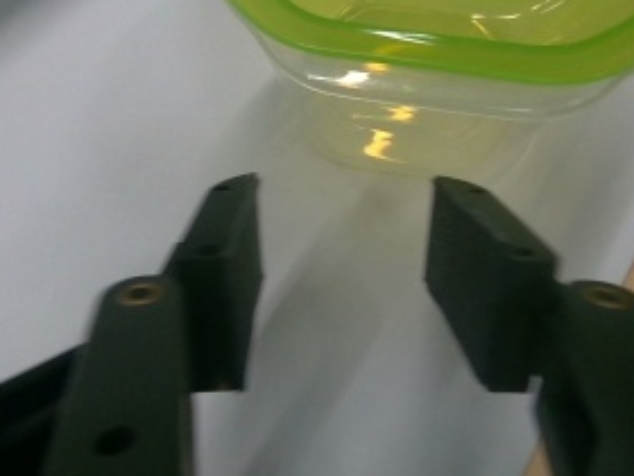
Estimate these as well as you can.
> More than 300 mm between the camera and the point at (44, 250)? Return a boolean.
false
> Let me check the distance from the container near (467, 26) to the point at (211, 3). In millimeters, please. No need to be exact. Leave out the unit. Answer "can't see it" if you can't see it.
89
